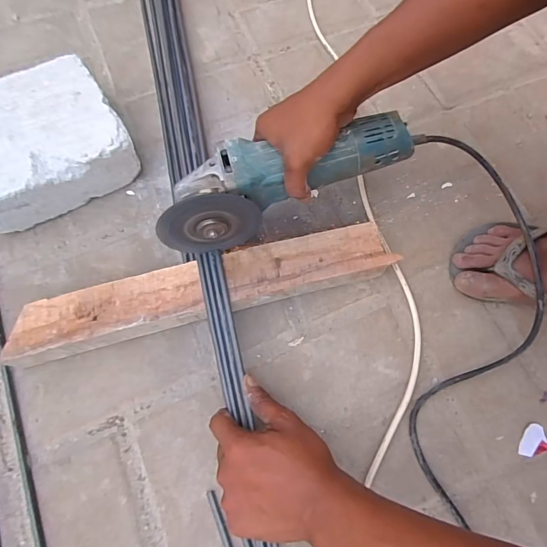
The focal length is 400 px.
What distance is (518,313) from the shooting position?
1.451 feet

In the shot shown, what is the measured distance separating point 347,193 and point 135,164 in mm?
271

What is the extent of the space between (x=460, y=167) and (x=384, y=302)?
8.98 inches

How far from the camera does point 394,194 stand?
51.7cm

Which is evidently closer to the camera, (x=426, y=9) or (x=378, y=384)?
(x=426, y=9)

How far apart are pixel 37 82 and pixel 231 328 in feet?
1.290

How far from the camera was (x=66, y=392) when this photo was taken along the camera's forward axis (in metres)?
0.477

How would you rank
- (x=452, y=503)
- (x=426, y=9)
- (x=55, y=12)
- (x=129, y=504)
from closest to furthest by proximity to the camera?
1. (x=426, y=9)
2. (x=452, y=503)
3. (x=129, y=504)
4. (x=55, y=12)

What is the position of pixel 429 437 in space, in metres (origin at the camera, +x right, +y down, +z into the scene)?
(0.169, 0.175, 0.410)

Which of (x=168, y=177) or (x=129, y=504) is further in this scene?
(x=168, y=177)

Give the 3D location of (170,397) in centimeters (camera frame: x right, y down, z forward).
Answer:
(-10.3, 13.3, 46.2)

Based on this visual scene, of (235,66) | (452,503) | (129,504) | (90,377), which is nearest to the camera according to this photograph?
(452,503)

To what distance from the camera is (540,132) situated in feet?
1.734

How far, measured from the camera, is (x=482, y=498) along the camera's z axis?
38.7 cm

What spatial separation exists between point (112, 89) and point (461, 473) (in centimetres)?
68.8

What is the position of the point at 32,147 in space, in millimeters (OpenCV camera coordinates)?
(-265, -144, 510)

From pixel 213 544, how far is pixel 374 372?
228mm

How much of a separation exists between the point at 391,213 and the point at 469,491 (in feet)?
1.068

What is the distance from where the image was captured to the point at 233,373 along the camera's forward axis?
1.354 ft

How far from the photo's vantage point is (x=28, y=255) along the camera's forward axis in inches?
21.47

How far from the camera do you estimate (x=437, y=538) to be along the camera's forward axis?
0.250 m

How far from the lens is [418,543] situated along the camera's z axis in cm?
25.3

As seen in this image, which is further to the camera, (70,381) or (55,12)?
(55,12)
